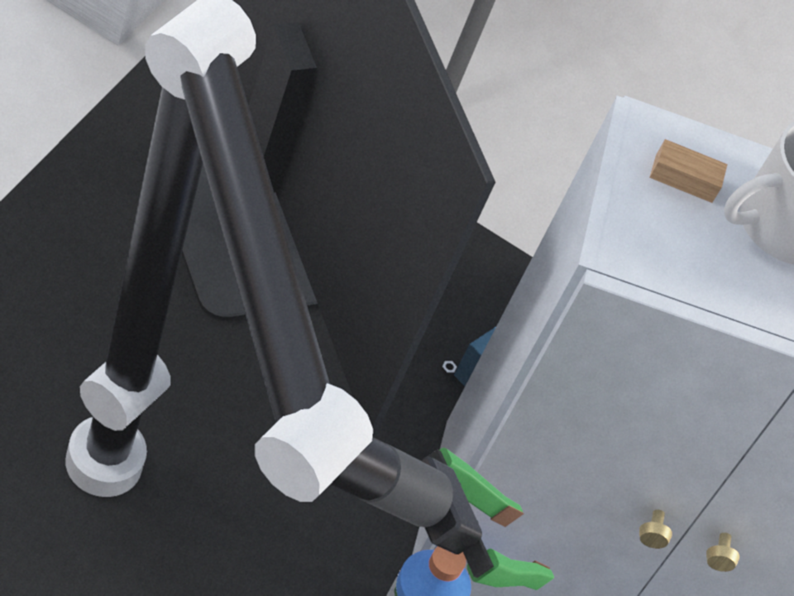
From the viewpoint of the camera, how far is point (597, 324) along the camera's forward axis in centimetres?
156.0

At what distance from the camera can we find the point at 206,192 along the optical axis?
2114mm

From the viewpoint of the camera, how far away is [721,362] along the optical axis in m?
1.561

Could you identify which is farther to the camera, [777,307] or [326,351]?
[326,351]

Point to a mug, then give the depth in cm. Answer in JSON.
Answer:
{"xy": [769, 202], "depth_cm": 156.2}

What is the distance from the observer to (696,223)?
1.588 meters

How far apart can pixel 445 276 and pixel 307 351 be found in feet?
1.143

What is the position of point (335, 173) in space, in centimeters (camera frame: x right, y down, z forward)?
(-5.6, -11.3, 188.1)

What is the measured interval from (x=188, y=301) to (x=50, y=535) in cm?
29.9

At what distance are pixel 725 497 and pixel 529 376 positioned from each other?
201mm

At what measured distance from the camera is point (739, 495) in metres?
1.687

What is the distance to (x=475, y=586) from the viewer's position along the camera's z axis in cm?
188.9

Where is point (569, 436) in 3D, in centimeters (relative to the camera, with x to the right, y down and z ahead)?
(14.0, 11.3, 167.8)

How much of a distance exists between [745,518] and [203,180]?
27.77 inches

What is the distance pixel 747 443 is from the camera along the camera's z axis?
5.352 ft

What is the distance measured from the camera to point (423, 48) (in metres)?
1.669

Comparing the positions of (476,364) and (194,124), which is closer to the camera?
(194,124)

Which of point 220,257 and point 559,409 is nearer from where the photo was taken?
point 559,409
